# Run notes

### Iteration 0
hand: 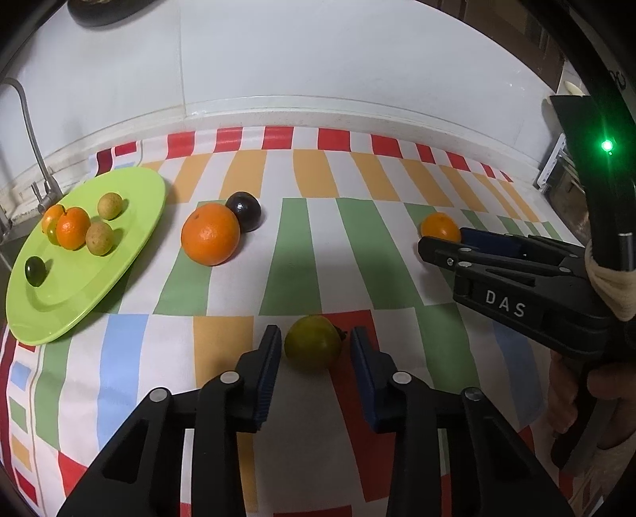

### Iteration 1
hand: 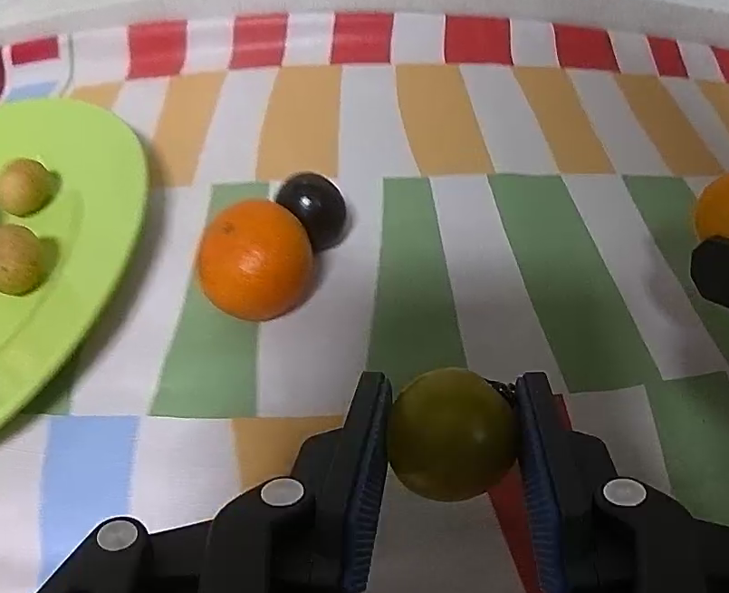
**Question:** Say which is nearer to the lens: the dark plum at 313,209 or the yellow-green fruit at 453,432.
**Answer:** The yellow-green fruit sits closer.

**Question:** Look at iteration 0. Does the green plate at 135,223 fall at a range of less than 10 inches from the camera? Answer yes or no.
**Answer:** yes

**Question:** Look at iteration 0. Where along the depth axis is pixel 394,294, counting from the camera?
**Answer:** Estimated at 6.2 inches.

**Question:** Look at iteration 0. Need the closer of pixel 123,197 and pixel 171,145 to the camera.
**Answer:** Pixel 123,197.

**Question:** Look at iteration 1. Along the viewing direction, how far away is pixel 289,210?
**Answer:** Somewhere near 8.1 inches.

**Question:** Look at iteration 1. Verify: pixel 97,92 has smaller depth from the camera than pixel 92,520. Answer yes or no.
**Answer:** no

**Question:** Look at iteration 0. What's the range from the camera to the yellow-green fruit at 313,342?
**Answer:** 4.3 inches or so.

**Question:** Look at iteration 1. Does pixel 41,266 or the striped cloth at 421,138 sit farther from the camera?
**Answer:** The striped cloth at 421,138, it's more distant.

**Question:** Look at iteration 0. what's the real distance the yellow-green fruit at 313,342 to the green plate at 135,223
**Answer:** I get 6.8 inches.

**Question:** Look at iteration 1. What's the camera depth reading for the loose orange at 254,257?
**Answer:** 7.1 inches or so.

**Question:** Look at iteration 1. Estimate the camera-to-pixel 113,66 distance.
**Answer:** Roughly 12.5 inches.

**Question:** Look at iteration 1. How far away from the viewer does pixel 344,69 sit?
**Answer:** 12.3 inches.

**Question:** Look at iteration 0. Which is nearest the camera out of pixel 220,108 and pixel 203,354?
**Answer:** Closer: pixel 203,354

